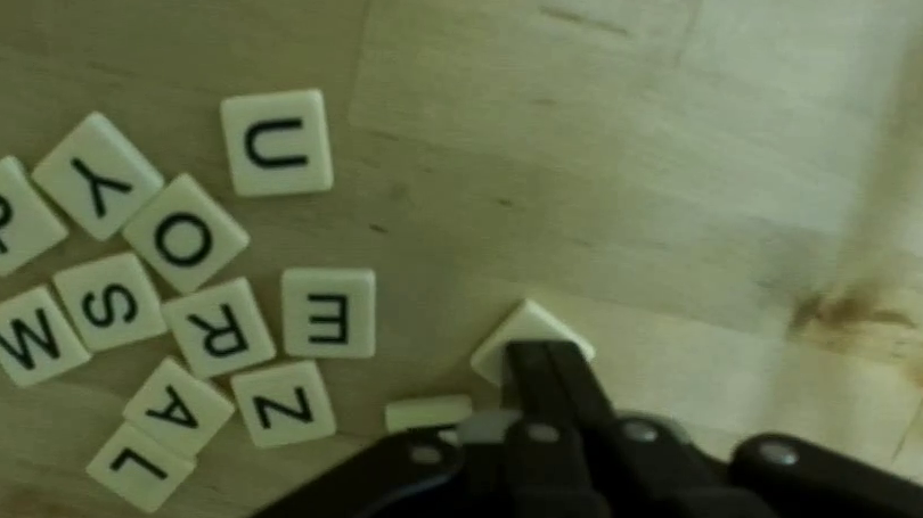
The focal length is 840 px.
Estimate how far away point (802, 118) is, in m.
0.151
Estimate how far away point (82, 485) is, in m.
0.196
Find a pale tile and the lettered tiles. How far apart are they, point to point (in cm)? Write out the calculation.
Pale tile: pixel (529, 321), depth ≈ 17.1 cm
Lettered tiles: pixel (219, 328), depth ≈ 17.1 cm
Gap in the image plane ≈ 6.3 cm
Depth gap = 17.1 - 17.1 = 0.0 cm
Straight-line distance = √(gap in the image plane² + depth gap²) = √(6.3² + 0.0²) = 6.3 cm
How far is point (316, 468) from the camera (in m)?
0.190
